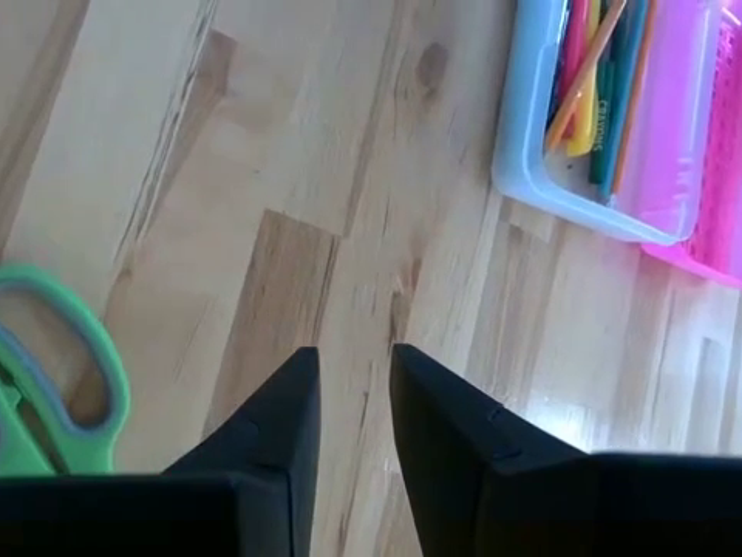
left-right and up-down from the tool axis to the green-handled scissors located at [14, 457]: Left by 4.1 inches; down by 2.2 inches
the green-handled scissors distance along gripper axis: 1.5 inches
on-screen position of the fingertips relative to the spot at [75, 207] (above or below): Below
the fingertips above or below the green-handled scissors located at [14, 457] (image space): Above
